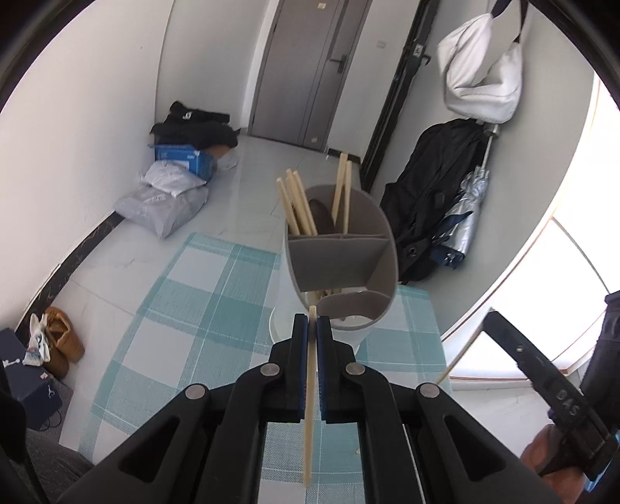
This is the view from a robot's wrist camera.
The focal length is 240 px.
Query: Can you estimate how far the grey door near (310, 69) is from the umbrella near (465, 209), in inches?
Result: 89.3 inches
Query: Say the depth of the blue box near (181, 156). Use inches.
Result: 41.5 inches
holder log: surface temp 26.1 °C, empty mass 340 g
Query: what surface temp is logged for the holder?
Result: 26.1 °C
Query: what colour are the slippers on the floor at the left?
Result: The slippers are brown.
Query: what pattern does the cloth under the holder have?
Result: It has a checked pattern.
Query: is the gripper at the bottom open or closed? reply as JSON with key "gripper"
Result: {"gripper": "closed"}
